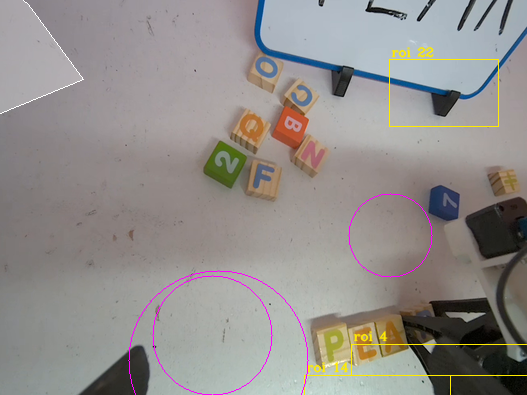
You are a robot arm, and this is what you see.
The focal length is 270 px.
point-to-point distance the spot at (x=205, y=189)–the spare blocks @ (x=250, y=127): 2.8 in
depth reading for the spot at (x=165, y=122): 10.5 in
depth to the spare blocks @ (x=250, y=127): 10.6 in
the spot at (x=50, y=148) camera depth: 9.4 in
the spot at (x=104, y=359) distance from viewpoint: 8.1 in
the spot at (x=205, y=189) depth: 10.2 in
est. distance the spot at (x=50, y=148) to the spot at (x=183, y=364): 7.8 in
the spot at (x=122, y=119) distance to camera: 10.2 in
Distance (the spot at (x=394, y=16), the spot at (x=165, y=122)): 9.9 in
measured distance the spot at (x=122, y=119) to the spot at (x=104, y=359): 7.4 in
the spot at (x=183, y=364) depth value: 8.5 in
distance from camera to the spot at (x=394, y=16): 10.9 in
